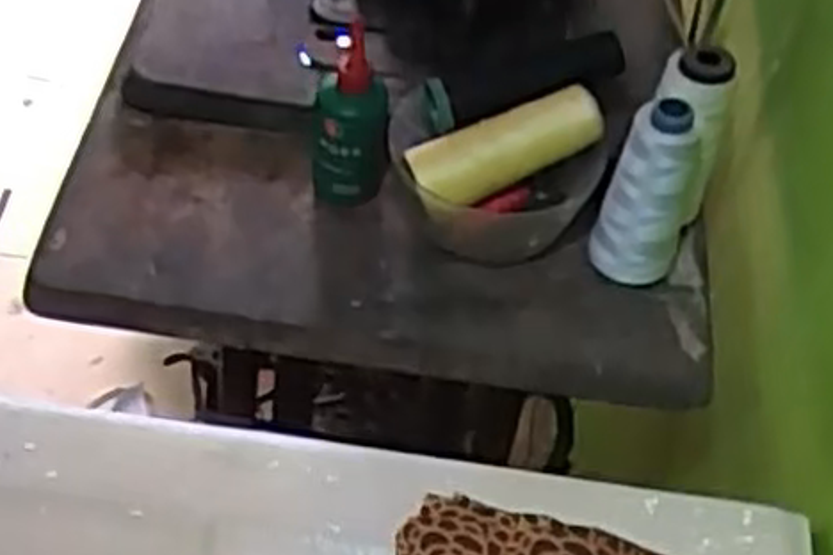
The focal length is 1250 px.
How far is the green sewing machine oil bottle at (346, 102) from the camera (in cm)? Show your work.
Edges: (355, 21), (350, 205)
Actual size ≈ 11.1 cm
Apparent size = √((355 − 350)² + (205 − 21)²) = 184 px
Distance from the camera = focal length × actual size ÷ apparent size = 1250 × 11.1 ÷ 184 = 75.4 cm
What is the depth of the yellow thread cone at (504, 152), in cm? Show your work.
Edges: (415, 184), (601, 113)
Actual size ≈ 11.5 cm
Apparent size = √((601 − 415)² + (184 − 113)²) = 199 px
Distance from the camera = focal length × actual size ÷ apparent size = 1250 × 11.5 ÷ 199 = 72.2 cm
